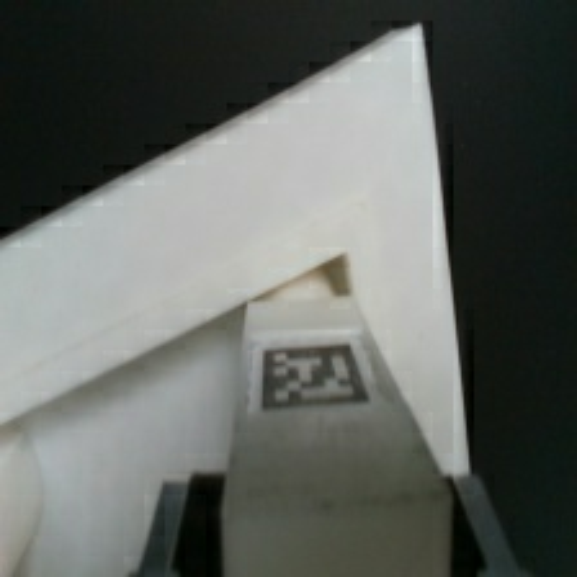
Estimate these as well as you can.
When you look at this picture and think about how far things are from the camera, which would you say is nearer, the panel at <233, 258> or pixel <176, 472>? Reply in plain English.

In the comparison between the panel at <233, 258> and pixel <176, 472>, the closer to the camera is the panel at <233, 258>.

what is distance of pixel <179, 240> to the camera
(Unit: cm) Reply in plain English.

From the look of it, pixel <179, 240> is 10.8 cm from the camera.

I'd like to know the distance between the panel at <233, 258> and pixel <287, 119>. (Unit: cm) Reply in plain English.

The direct distance between the panel at <233, 258> and pixel <287, 119> works out to 2.5 cm.

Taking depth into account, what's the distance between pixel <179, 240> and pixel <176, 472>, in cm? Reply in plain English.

Taking depth into account, pixel <179, 240> and pixel <176, 472> are 6.1 cm apart.

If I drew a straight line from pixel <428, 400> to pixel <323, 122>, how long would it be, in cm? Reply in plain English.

Measured point to point, pixel <428, 400> and pixel <323, 122> are 5.4 cm apart.

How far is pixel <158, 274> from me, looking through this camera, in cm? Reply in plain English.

The distance from the camera to pixel <158, 274> is 11.0 cm.

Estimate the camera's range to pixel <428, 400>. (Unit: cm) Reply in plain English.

The z-distance from the camera to pixel <428, 400> is 11.8 cm.

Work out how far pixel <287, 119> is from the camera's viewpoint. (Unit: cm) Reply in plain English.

The z-distance from the camera to pixel <287, 119> is 10.4 cm.

